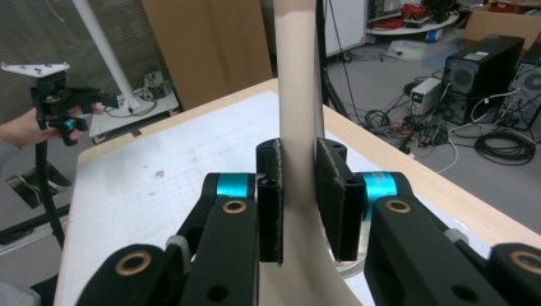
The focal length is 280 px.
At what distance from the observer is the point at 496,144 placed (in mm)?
1340

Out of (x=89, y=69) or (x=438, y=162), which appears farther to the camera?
(x=89, y=69)

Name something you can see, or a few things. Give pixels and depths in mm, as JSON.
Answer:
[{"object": "pale handle", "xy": [300, 128], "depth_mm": 99}]

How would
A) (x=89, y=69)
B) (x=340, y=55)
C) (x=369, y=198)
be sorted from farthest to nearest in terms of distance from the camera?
(x=89, y=69)
(x=340, y=55)
(x=369, y=198)

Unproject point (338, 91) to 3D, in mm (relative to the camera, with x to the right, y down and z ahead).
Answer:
(507, -456, 2058)

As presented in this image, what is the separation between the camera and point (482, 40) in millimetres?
1469

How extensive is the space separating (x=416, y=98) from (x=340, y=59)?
3.567ft

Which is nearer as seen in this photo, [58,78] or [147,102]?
[58,78]

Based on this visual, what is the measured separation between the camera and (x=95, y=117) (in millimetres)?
2217

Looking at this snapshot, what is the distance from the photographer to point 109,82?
111.09 inches

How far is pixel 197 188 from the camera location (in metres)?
0.50

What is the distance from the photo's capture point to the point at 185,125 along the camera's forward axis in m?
0.69

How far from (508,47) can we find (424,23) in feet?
4.22

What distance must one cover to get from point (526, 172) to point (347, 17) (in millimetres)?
1644

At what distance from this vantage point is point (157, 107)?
2152 mm

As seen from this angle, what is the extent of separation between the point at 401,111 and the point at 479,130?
0.41 meters

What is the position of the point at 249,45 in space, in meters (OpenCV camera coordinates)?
(-0.152, -0.780, 2.011)

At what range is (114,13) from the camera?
235.2cm
